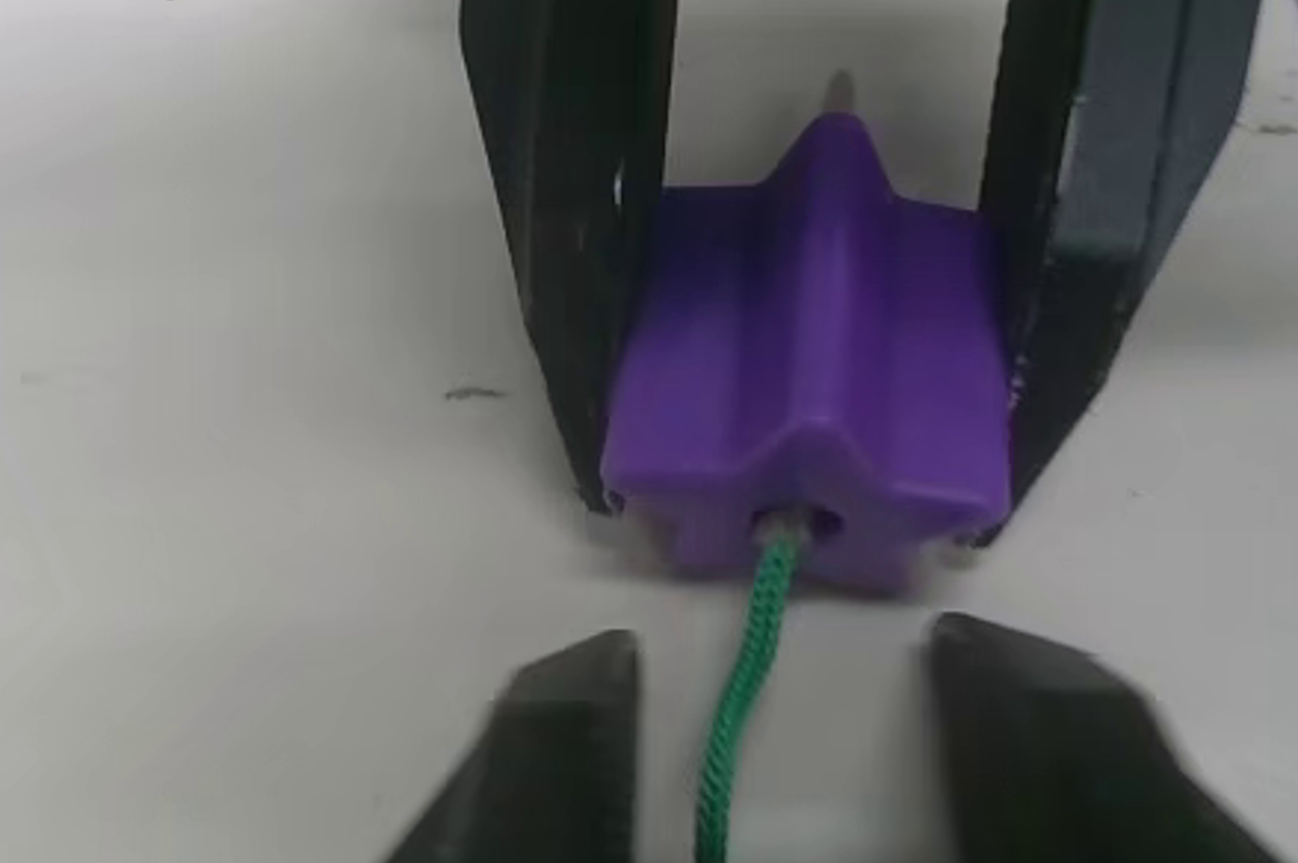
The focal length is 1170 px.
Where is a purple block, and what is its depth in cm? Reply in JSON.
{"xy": [811, 365], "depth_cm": 8.7}
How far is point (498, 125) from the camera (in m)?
0.09
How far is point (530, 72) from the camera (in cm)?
9.0
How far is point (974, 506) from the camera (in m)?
0.09
